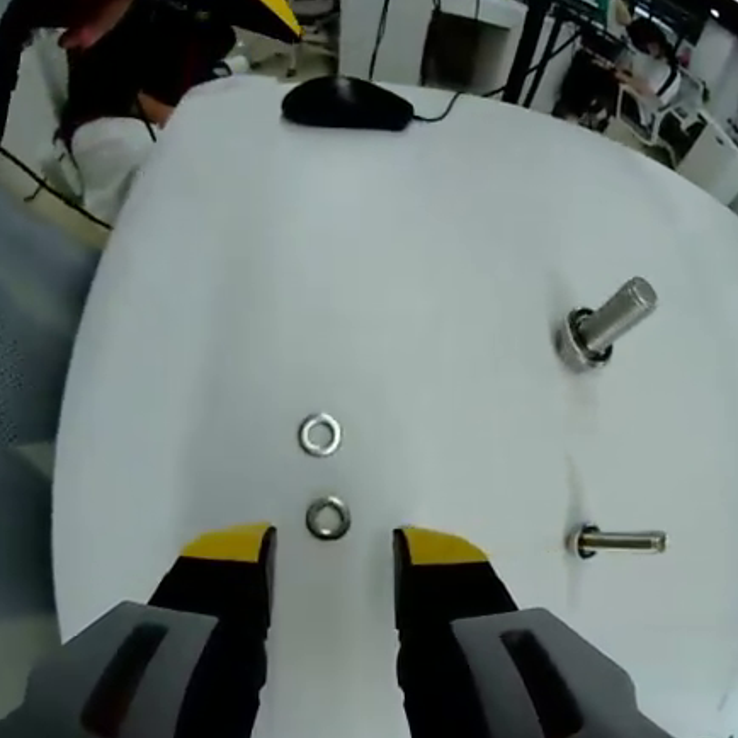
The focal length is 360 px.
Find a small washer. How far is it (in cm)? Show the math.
Pixel: (330, 505)
Edge pixels: (306, 518), (351, 518)
Span in pixels = 351 - 306 = 45 px
Real span: about 1.9 cm
Depth = focal length * real span / span in pixels = 360 * 1.9 / 45 = 15.2 cm
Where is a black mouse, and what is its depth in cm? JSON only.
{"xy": [327, 101], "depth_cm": 22.7}
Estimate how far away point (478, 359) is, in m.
0.170
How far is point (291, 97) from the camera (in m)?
0.230
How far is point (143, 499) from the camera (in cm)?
14.8
